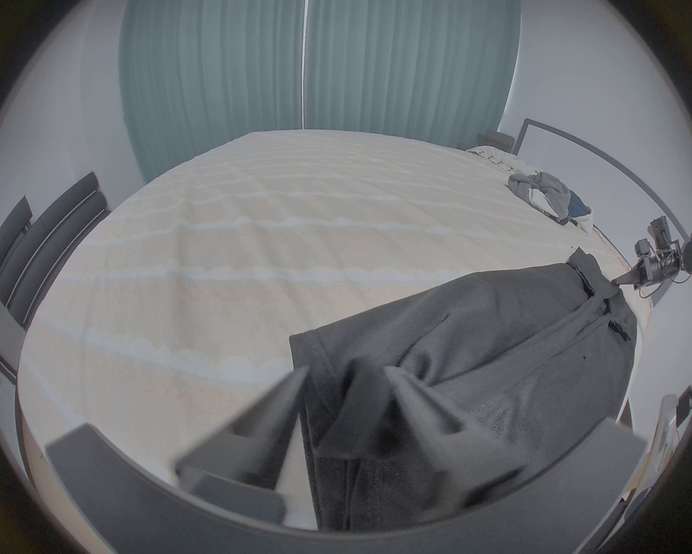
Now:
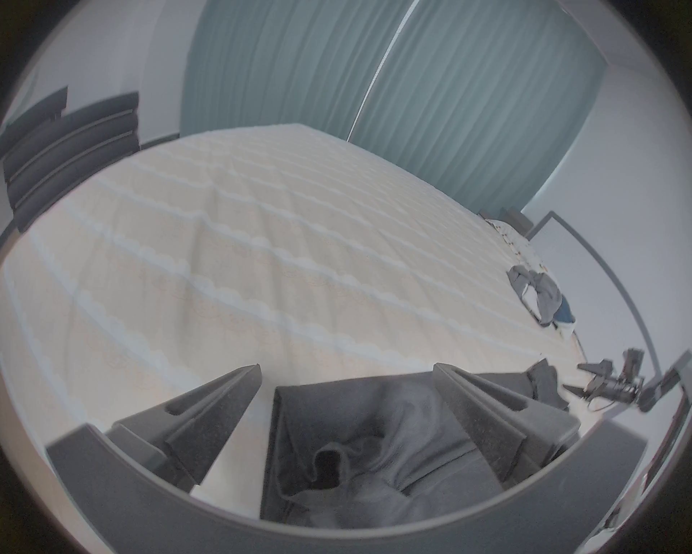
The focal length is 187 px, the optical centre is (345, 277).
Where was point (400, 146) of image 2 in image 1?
[356, 115]
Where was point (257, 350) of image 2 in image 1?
[260, 309]
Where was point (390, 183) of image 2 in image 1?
[357, 145]
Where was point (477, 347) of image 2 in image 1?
[504, 249]
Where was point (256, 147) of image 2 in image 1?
[217, 162]
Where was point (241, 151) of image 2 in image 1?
[204, 170]
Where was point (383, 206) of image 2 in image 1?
[356, 162]
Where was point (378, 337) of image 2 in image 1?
[393, 261]
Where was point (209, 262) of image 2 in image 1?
[197, 253]
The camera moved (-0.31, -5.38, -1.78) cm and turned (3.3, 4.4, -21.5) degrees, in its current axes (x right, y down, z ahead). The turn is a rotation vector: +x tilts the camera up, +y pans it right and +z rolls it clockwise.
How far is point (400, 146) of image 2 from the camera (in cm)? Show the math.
Same point in image 1: (356, 115)
Lens distortion: too large to triangulate
Depth by eye ≈ 121.9 cm
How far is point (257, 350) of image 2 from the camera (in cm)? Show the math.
Same point in image 1: (260, 309)
Lens distortion: too large to triangulate
Depth by eye ≈ 13.5 cm
